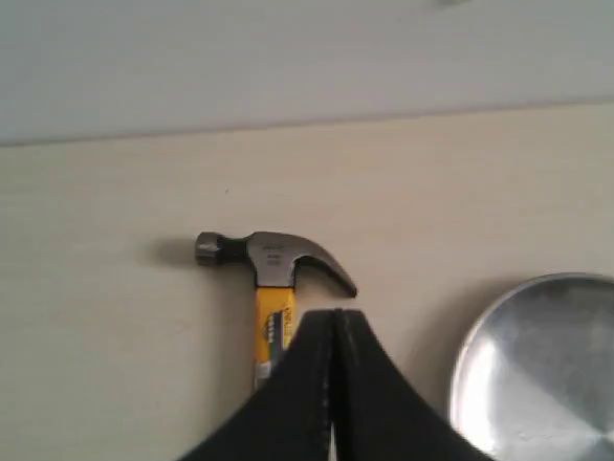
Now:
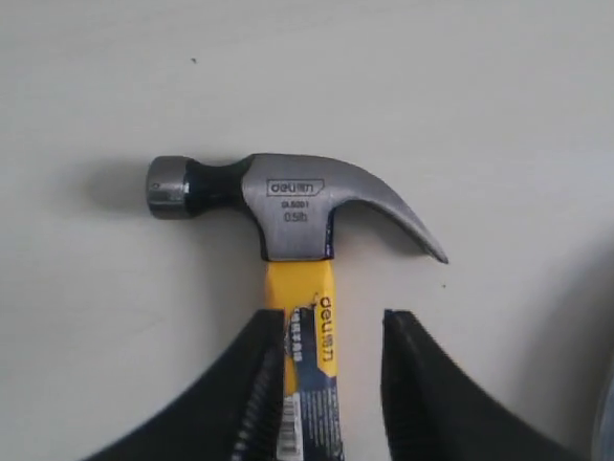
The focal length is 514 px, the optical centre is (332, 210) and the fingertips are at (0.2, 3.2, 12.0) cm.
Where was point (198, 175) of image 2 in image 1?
[223, 242]
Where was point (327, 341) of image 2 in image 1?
[288, 333]
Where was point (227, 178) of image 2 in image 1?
[239, 243]
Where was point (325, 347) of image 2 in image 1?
[286, 336]
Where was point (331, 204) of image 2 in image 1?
[294, 257]
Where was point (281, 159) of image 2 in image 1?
[269, 234]
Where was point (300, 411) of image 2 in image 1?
[269, 372]
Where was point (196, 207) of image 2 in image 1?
[220, 260]
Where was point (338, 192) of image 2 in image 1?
[299, 251]
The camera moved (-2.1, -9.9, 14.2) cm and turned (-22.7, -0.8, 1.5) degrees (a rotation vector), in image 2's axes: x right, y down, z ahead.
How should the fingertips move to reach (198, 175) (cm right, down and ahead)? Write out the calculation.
In image 1: (223, 242)
Lens distortion: small
With the camera's turn undone = (223, 242) rotated by (22.7, 0.8, -1.5) degrees = (223, 35)
Shift in y = 35 − 175 = -140 px
Pixels from centre = 35 − 210 = -175 px
Depth = (focal length × move down − pixels from centre × move ahead) ÷ shift = (514 × (-9.9) − (-175) × 14.2) ÷ (-140) = (-5088.6 − (-2485)) ÷ (-140) = -2603.6 ÷ (-140) = 18.6 cm
Right of the camera = (x − centre x) × depth ÷ focal length = (198 − 332) × 18.6 ÷ 514 = -4.8 cm
Down from the camera = (y − centre y) × depth ÷ focal length = (175 − 210) × 18.6 ÷ 514 = -1.3 cm
Offset = (right, down, depth) − fingertips = (-4.8, -1.3, 18.6) − (0.2, 3.2, 12.0) = (-5.0, -4.5, 6.6) cm
Between the fingers? no
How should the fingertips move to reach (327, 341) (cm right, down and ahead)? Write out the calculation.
In image 1: (288, 333)
Lens distortion: small
With the camera's turn undone = (288, 333) rotated by (22.7, 0.8, -1.5) degrees = (296, 127)
Shift in y = 127 − 341 = -214 px
Pixels from centre = 127 − 210 = -83 px
Depth = (focal length × move down − pixels from centre × move ahead) ÷ shift = (514 × (-9.9) − (-83) × 14.2) ÷ (-214) = (-5088.6 − (-1178.6)) ÷ (-214) = -3910 ÷ (-214) = 18.3 cm
Right of the camera = (x − centre x) × depth ÷ focal length = (327 − 332) × 18.3 ÷ 514 = -0.2 cm
Down from the camera = (y − centre y) × depth ÷ focal length = (341 − 210) × 18.3 ÷ 514 = 4.7 cm
Offset = (right, down, depth) − fingertips = (-0.2, 4.7, 18.3) − (0.2, 3.2, 12.0) = (-0.4, 1.5, 6.3) cm
Between the fingers? no
